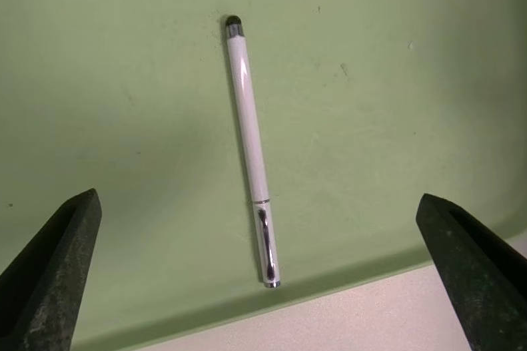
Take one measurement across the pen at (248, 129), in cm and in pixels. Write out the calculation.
True span ~ 14.0 cm
Edge pixels: (231, 16), (272, 288)
Apparent span = sqrt((272 - 231)**2 + (288 - 16)**2) = 275 px
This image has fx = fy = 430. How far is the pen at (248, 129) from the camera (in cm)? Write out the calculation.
Depth = focal length * true span / apparent span = 430 * 14.0 / 275 = 21.9 cm
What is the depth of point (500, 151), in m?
0.248
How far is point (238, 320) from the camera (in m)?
0.233
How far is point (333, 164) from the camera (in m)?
0.234
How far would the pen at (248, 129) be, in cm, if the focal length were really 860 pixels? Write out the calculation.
Depth = focal length * true span / apparent span = 860 * 14.0 / 275 = 43.8 cm
